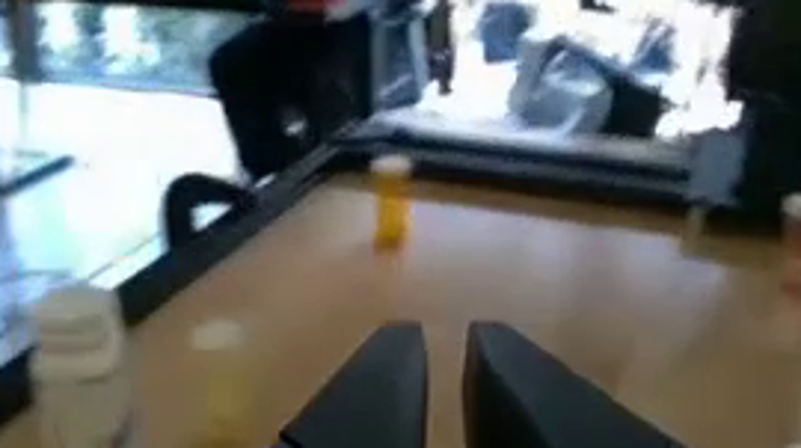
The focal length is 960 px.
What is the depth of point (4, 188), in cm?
349.3
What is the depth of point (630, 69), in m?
3.739
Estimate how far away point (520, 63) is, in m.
3.889
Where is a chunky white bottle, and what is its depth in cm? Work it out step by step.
Pixel: (75, 363)
Endpoints: (35, 385), (129, 375)
Span in pixels = √((129 − 35)² + (385 − 375)²) = 95 px
Actual span ≈ 4.4 cm
Depth = focal length × actual span ÷ span in pixels = 960 × 4.4 ÷ 95 = 44.5 cm
